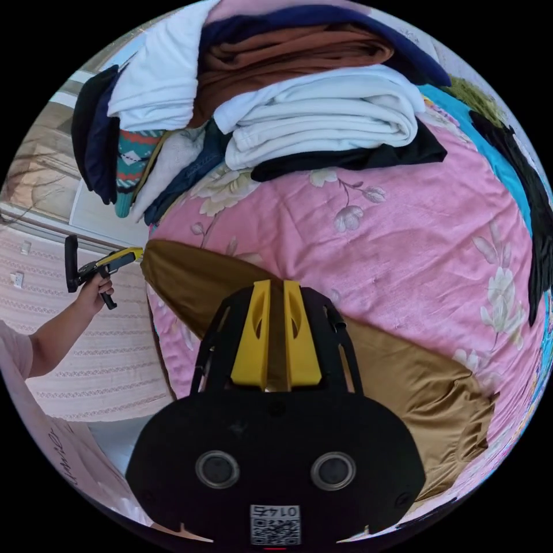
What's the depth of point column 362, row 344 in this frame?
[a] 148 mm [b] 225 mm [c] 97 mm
[a]
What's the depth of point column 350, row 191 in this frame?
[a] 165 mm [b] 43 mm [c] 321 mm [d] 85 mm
[a]
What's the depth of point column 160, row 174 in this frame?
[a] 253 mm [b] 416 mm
[a]
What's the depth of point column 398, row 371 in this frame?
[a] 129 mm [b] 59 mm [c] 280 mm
[a]
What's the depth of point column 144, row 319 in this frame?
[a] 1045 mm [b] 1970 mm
[a]
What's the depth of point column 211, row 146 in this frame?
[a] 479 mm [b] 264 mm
[b]
